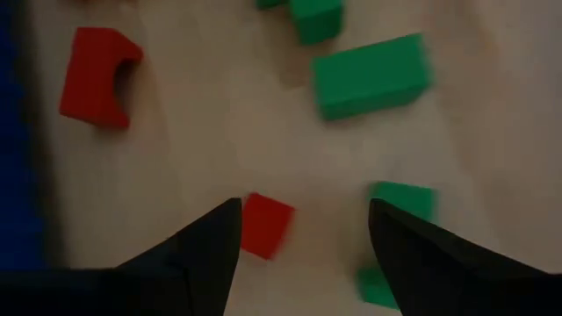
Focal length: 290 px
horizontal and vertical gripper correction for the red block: Left 0.8 inches and down 1.2 inches
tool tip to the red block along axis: 1.5 inches
